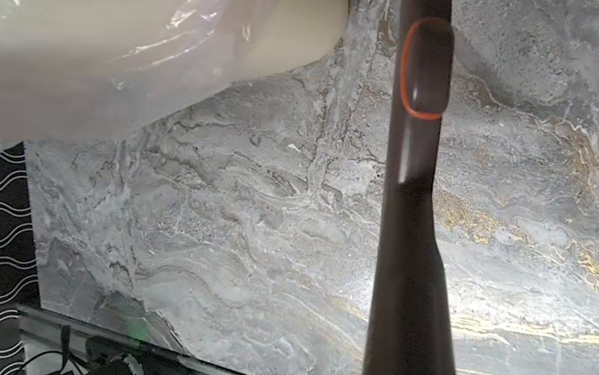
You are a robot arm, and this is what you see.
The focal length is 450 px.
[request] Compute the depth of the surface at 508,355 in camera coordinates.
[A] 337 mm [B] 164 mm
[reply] [A] 337 mm
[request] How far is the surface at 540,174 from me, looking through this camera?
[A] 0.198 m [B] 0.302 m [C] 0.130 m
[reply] [B] 0.302 m
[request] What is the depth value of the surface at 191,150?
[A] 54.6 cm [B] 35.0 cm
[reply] [A] 54.6 cm
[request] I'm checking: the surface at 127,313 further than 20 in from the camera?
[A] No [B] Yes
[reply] [B] Yes
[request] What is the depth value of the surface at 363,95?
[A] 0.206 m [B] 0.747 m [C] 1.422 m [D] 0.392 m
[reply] [D] 0.392 m
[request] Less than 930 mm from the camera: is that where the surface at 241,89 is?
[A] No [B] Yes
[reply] [B] Yes
